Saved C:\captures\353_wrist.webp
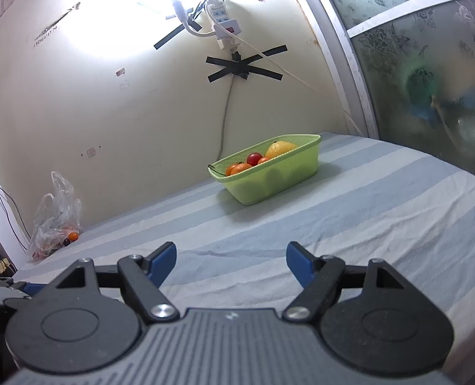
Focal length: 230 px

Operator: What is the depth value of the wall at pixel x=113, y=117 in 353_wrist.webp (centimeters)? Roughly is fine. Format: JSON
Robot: {"value_cm": 56}
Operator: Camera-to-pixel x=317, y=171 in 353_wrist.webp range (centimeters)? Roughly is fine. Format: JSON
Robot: {"value_cm": 34}
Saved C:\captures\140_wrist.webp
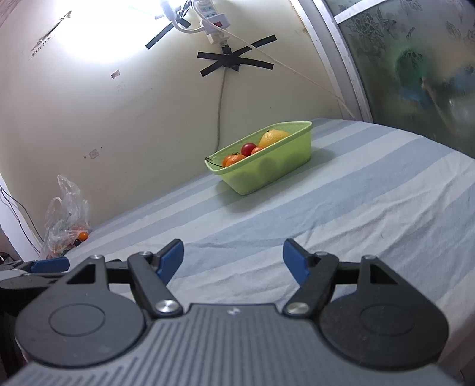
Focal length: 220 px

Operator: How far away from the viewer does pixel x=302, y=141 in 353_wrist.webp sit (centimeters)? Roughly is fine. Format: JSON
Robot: {"value_cm": 38}
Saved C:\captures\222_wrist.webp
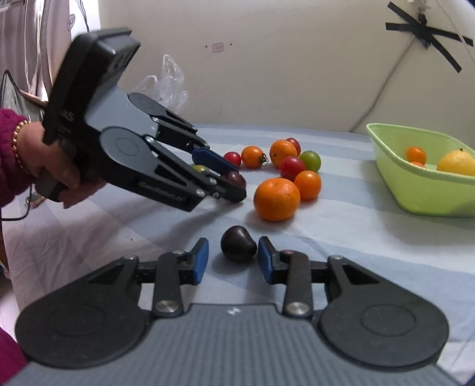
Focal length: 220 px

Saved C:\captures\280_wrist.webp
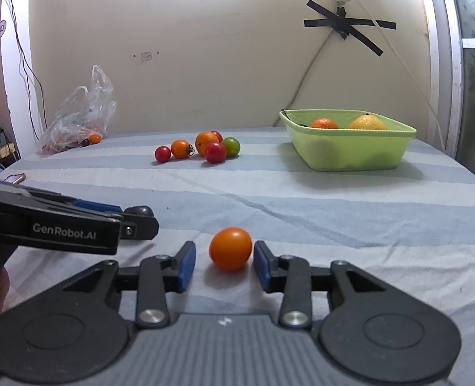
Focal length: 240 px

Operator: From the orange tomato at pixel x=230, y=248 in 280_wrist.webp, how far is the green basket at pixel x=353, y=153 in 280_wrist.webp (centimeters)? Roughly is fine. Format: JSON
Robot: {"value_cm": 19}
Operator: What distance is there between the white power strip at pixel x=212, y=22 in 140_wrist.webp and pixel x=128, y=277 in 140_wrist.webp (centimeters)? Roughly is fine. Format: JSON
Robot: {"value_cm": 56}
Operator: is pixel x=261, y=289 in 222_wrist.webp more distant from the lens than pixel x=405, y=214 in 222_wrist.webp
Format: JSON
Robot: {"value": false}
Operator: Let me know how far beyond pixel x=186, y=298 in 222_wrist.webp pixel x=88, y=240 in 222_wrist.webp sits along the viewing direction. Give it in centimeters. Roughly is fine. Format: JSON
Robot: {"value_cm": 6}
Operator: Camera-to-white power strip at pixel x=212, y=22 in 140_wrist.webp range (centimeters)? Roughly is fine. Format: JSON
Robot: {"value_cm": 42}
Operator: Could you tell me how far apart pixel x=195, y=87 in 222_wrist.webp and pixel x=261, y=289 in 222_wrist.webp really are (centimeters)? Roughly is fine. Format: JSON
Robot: {"value_cm": 58}
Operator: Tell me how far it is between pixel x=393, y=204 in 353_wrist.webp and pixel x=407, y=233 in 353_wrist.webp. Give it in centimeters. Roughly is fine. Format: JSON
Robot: {"value_cm": 5}
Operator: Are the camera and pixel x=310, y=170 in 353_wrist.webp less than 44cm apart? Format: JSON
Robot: {"value": true}
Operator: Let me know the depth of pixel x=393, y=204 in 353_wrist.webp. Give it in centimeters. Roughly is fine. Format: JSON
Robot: {"value_cm": 19}
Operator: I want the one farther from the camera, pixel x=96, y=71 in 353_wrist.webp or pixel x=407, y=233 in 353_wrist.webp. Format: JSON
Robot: {"value": "pixel x=96, y=71 in 353_wrist.webp"}
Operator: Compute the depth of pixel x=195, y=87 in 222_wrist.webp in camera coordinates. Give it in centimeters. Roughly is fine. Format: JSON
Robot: {"value_cm": 57}
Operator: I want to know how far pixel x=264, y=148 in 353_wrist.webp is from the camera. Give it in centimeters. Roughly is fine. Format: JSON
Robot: {"value_cm": 46}
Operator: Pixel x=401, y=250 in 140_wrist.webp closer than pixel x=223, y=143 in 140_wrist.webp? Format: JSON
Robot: {"value": true}
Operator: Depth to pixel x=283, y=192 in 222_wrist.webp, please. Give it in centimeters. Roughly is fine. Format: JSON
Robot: {"value_cm": 17}
